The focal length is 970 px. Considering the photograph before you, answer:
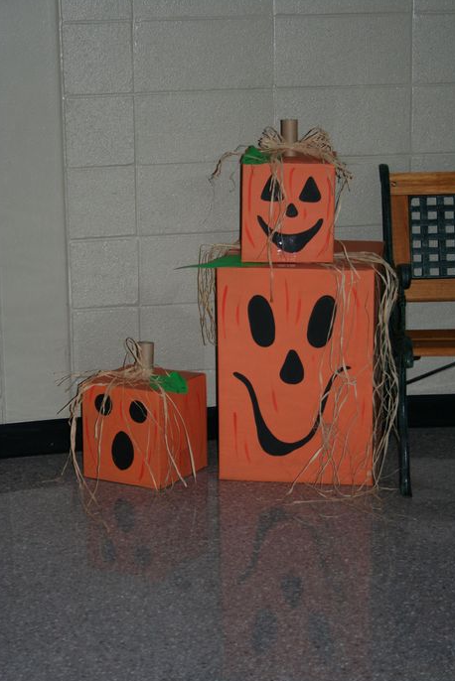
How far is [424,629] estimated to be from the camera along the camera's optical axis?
6.30 feet

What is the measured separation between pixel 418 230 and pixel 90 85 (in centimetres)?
112

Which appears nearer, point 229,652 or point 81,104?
point 229,652

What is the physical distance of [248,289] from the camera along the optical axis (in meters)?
2.67

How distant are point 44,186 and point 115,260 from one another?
32 cm

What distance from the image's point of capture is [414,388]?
10.9 ft

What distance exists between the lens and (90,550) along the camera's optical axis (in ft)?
7.58

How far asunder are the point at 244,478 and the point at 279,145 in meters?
0.95

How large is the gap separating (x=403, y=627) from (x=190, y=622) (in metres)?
0.43

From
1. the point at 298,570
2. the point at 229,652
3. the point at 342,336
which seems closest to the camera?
the point at 229,652

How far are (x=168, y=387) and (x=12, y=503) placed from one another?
0.53m

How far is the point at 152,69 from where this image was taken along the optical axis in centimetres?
298

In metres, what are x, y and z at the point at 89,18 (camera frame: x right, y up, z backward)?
(-0.41, 0.97, -2.92)

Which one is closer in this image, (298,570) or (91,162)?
(298,570)

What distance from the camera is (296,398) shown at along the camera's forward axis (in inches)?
106

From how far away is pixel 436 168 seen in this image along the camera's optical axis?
10.4 ft

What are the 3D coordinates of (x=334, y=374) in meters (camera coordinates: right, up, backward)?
(0.29, -0.09, -2.67)

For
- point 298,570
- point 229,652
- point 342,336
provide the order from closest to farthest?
1. point 229,652
2. point 298,570
3. point 342,336

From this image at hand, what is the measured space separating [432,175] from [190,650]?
179 centimetres

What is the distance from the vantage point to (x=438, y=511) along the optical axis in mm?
2541

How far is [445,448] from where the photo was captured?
3.10 meters

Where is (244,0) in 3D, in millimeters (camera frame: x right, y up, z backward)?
(53, 1041, -2974)

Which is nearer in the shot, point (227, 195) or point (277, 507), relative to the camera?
point (277, 507)
